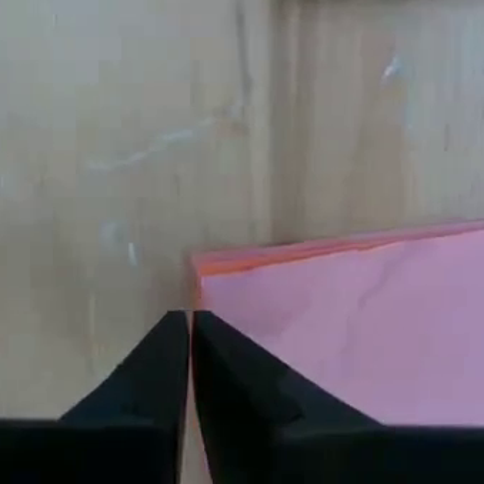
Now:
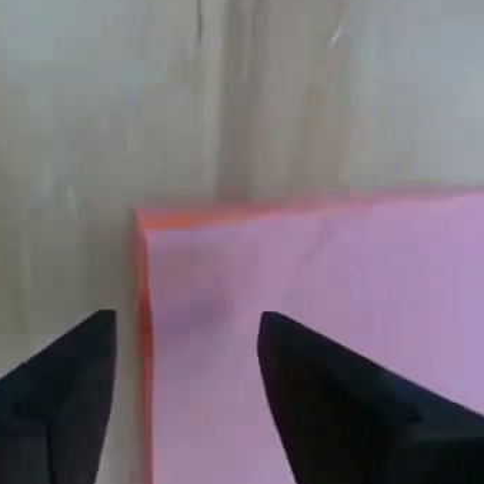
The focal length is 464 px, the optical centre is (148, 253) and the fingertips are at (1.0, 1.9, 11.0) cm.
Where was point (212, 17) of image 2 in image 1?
[257, 76]
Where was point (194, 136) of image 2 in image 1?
[244, 183]
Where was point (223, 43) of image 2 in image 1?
[269, 96]
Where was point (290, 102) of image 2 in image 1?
[341, 144]
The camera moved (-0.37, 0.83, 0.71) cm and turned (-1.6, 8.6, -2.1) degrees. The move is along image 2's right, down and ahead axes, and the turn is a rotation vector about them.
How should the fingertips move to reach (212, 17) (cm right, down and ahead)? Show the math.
In image 1: (257, 76)
Lens distortion: small
With the camera's turn undone = (257, 76) rotated by (1.6, -8.6, 2.1) degrees = (193, 68)
Shift in y = 68 − 17 = 51 px
Pixels from centre = 68 − 253 = -185 px
Depth = (focal length × move down − pixels from centre × move ahead) / shift = (464 × 0.83 − (-185) × 0.71) / 51 = (385.12 − (-131.35)) / 51 = 516.47 / 51 = 10.1 cm
Right of the camera = (x − centre x) × depth / focal length = (212 − 148) × 10.1 / 464 = 1.4 cm
Down from the camera = (y − centre y) × depth / focal length = (17 − 253) × 10.1 / 464 = -5.1 cm
From the fingertips = (right, down, depth) − fingertips = (1.4, -5.1, 10.1) − (1.0, 1.9, 11.0) = (0.4, -7.0, -0.9) cm
Is that point where the fingertips would close? no
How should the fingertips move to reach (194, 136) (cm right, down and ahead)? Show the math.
In image 1: (244, 183)
Lens distortion: small
With the camera's turn undone = (244, 183) rotated by (1.6, -8.6, 2.1) degrees = (176, 173)
Shift in y = 173 − 136 = 37 px
Pixels from centre = 173 − 253 = -80 px
Depth = (focal length × move down − pixels from centre × move ahead) / shift = (464 × 0.83 − (-80) × 0.71) / 37 = (385.12 − (-56.8)) / 37 = 441.92 / 37 = 11.9 cm
Right of the camera = (x − centre x) × depth / focal length = (194 − 148) × 11.9 / 464 = 1.2 cm
Down from the camera = (y − centre y) × depth / focal length = (136 − 253) × 11.9 / 464 = -3.0 cm
From the fingertips = (right, down, depth) − fingertips = (1.2, -3.0, 11.9) − (1.0, 1.9, 11.0) = (0.2, -4.9, 0.9) cm
Is that point where the fingertips would close? no
